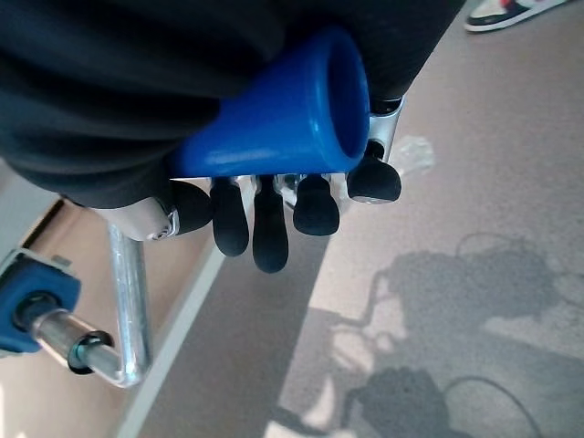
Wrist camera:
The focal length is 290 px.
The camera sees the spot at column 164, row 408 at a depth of 549 millimeters.
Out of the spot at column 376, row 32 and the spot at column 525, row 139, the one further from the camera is the spot at column 525, row 139.
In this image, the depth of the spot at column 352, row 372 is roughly 457 millimeters.
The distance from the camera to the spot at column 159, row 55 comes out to 44 millimeters.
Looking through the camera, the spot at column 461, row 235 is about 488 millimeters away.
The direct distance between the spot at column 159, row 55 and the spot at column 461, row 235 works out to 553 millimeters.
